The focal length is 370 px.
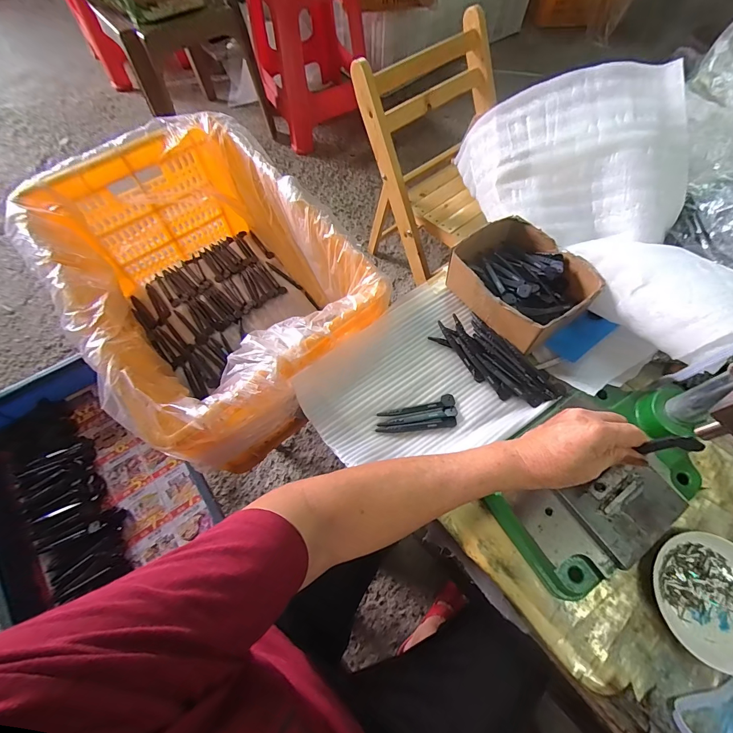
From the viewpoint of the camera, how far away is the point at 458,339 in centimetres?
48.0

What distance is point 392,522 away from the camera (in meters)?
0.296

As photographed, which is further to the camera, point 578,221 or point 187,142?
point 187,142

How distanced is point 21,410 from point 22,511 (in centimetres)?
19.1

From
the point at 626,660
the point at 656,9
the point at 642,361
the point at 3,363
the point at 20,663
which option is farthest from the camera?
the point at 656,9

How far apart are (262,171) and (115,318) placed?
0.310 metres

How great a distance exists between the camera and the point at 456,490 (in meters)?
0.305

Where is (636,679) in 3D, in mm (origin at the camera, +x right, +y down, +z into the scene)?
(256, 297, 332)

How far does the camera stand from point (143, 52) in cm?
107.6

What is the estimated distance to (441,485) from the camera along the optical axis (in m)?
0.303

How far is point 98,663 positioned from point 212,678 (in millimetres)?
65

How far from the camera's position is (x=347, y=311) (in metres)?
0.480

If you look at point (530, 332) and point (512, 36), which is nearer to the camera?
point (530, 332)

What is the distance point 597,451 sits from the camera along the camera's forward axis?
299 mm

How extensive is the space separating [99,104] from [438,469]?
1970 mm

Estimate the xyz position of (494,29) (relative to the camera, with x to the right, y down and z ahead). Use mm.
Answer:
(605, -1580, 1739)

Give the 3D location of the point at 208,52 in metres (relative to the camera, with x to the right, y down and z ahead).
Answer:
(-0.625, -1.248, 1.508)

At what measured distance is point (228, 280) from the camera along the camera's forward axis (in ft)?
2.563

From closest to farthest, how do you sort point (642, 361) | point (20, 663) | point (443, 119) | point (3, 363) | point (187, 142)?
1. point (20, 663)
2. point (642, 361)
3. point (187, 142)
4. point (3, 363)
5. point (443, 119)

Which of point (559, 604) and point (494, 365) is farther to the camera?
point (494, 365)

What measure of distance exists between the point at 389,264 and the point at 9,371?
1.206 metres

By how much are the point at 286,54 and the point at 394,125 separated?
66.9cm

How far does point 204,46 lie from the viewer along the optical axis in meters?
1.481
